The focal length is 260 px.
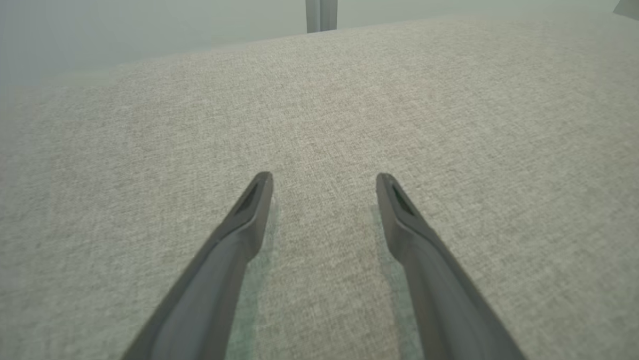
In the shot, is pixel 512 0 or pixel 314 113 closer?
pixel 314 113

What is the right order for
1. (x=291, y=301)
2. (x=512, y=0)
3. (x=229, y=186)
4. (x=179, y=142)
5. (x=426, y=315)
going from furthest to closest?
1. (x=512, y=0)
2. (x=179, y=142)
3. (x=229, y=186)
4. (x=291, y=301)
5. (x=426, y=315)

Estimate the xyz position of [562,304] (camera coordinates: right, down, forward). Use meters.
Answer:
(0.085, 0.044, 0.091)

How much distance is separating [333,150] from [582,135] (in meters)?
0.145

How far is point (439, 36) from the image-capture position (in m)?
0.250

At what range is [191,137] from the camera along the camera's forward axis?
0.145m

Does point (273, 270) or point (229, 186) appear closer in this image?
point (273, 270)

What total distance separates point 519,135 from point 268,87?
15.8 centimetres

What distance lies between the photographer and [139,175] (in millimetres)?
126

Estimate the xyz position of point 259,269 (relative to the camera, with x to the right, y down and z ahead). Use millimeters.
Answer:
(-22, 33, 97)

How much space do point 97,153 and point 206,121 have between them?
6.1 cm

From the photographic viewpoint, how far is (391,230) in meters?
0.087

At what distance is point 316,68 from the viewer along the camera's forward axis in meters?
0.201

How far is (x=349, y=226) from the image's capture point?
4.26 inches

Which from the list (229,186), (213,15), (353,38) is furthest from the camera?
(213,15)

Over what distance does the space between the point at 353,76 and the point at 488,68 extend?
10.5 cm

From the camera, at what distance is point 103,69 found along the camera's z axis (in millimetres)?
222

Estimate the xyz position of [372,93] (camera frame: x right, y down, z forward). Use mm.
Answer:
(35, -57, 172)

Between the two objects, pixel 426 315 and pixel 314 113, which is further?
pixel 314 113

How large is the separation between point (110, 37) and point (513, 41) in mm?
605

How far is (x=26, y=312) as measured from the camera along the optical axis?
8.6 centimetres

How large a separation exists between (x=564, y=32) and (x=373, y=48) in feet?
0.742

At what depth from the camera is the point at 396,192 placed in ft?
0.308
